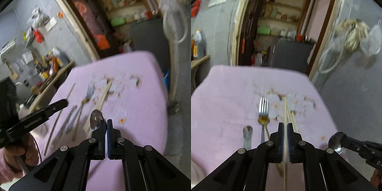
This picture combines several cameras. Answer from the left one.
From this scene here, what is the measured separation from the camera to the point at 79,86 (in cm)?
39.5

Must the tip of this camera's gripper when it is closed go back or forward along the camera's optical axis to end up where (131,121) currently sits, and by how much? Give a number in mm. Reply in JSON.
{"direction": "forward", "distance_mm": 36}

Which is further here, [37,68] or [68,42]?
[37,68]

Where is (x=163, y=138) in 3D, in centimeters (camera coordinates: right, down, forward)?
(12.4, 8.0, 11.8)

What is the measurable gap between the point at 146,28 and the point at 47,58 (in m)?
1.183

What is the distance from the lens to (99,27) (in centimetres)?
117.7

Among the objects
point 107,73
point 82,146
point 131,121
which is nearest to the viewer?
point 82,146

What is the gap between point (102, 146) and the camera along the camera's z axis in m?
0.072

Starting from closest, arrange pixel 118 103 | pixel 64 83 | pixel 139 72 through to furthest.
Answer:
pixel 118 103
pixel 139 72
pixel 64 83

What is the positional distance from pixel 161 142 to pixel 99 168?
0.124 m

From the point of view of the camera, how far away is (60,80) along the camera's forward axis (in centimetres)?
99.2

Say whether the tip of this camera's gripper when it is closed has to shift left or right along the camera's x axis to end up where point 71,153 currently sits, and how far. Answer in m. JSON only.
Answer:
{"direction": "left", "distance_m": 0.036}

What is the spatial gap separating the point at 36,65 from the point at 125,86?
45.37 inches

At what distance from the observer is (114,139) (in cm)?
7.8

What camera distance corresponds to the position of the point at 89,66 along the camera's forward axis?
0.485 m

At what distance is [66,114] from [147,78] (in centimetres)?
28.2

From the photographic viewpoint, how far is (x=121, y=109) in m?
0.198

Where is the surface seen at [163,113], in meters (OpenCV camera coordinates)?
(0.140, 0.037, 0.148)

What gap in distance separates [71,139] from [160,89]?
0.861ft

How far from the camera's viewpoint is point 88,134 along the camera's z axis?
0.192m

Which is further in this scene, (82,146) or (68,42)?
(68,42)

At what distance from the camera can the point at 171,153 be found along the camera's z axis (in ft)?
1.441

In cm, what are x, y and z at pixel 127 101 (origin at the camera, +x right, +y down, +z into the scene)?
(7.5, 1.4, 20.5)

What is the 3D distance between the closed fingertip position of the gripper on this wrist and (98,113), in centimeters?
1.8

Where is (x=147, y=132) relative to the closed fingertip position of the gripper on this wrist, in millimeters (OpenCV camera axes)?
(78, 25, 6)

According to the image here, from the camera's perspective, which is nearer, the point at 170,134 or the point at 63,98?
the point at 63,98

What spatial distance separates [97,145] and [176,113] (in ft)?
3.405
